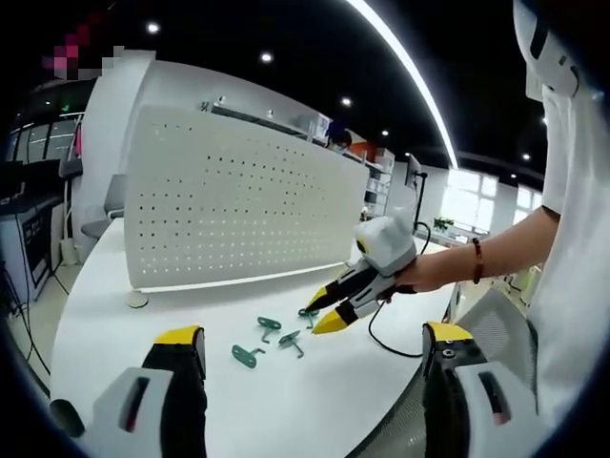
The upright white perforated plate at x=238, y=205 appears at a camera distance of 16.4 inches.
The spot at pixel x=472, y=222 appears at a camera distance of 171.1 inches.
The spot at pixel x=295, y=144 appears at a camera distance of 18.3 inches.
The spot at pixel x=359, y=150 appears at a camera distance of 175.2 inches.
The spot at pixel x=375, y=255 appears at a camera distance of 9.9 inches.
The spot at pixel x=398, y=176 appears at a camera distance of 205.7 inches.
